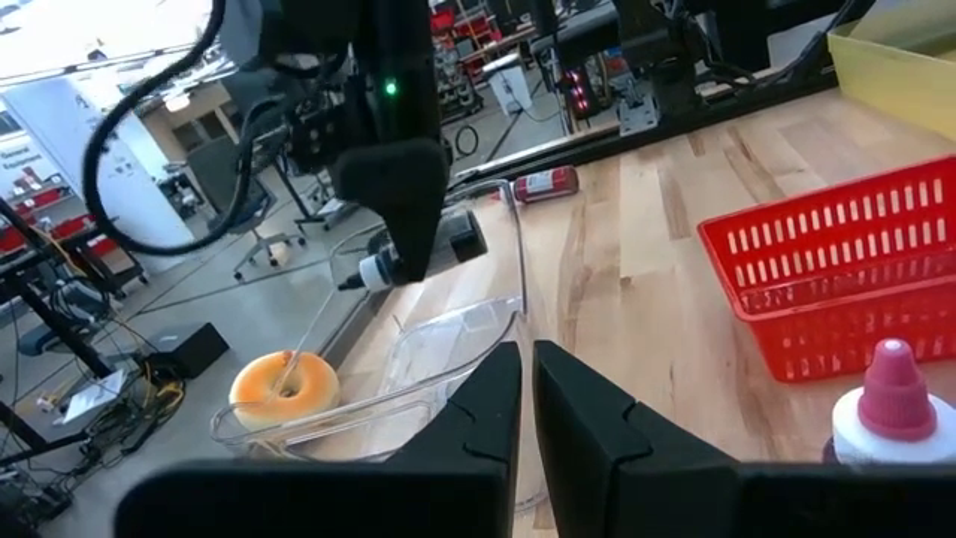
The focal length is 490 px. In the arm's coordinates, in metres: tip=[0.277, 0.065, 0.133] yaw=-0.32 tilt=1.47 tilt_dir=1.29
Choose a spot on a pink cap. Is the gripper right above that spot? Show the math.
Pink cap: at (898, 413)
Where the gripper would land: below the image
Gap right in the image ≈ 0.083 m
Gap up in the image ≈ 0.010 m
Image right, in the arm's axes = (cos(yaw), sin(yaw)) = (cos(-0.32), sin(-0.32)) = (0.949, -0.315)
Image up, in the arm's axes = (-sin(yaw), cos(yaw)) = (0.315, 0.949)
Move = gap right × image right + gap up × image up = 0.083 × (0.949, -0.315) + 0.010 × (0.315, 0.949) = (0.082, -0.017) m
Target = tip + move = (0.277, 0.065) + (0.082, -0.017) = (0.359, 0.048) m
Length of the move = √(0.082² + (-0.017)²) = 0.084 m
Lined up (within 0.02 m)? 0.084 ≥ 0.02, so no
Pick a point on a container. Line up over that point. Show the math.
Container: at (834, 259)
Where the gripper would land: below the image
Gap right in the image ≈ 0.173 m
Gap up in the image ≈ 0.190 m
Image right, in the arm's axes = (cos(yaw), sin(yaw)) = (cos(-0.32), sin(-0.32)) = (0.949, -0.315)
Image up, in the arm's axes = (-sin(yaw), cos(yaw)) = (0.315, 0.949)
Move = gap right × image right + gap up × image up = 0.173 × (0.949, -0.315) + 0.190 × (0.315, 0.949) = (0.224, 0.126) m
Target = tip + move = (0.277, 0.065) + (0.224, 0.126) = (0.501, 0.191) m
Length of the move = √(0.224² + 0.126²) = 0.257 m
Lined up before the move (within 0.02 m)? 0.257 ≥ 0.02, so no
